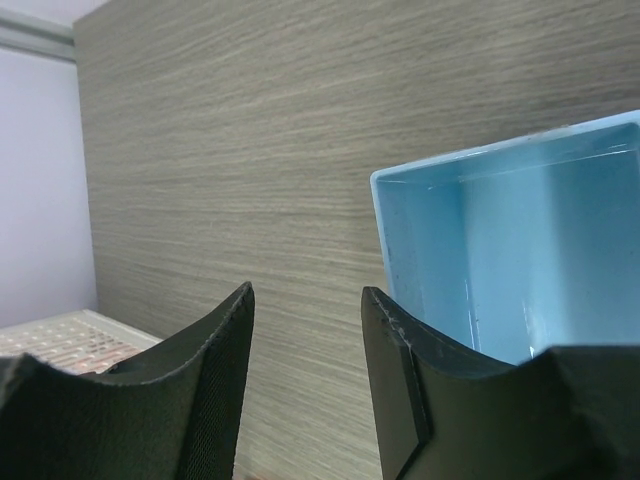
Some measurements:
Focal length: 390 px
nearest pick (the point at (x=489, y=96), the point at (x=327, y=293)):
The point at (x=489, y=96)
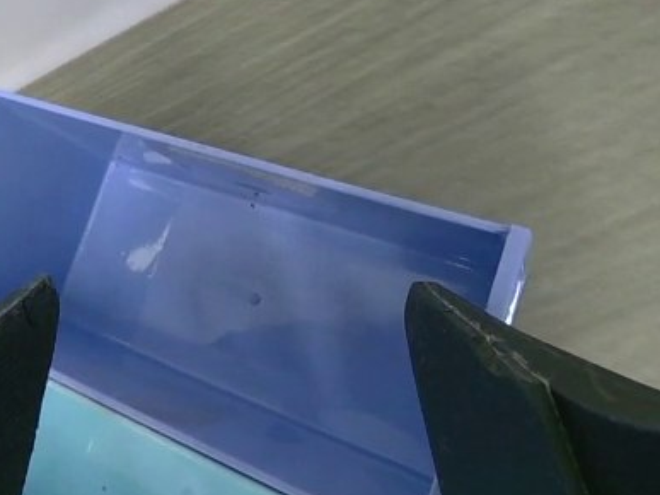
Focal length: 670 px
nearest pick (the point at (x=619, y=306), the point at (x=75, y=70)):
The point at (x=619, y=306)
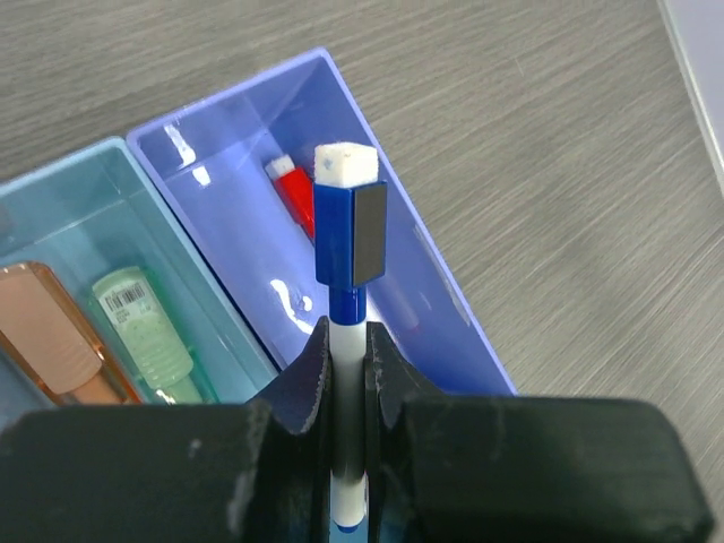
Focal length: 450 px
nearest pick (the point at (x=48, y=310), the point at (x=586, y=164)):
The point at (x=48, y=310)
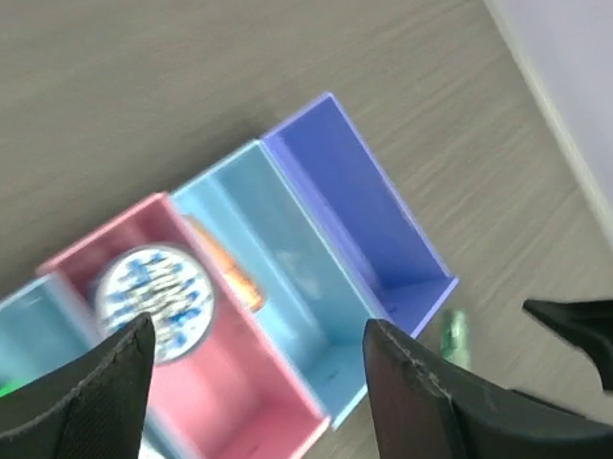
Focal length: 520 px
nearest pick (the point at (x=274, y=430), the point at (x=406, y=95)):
The point at (x=274, y=430)
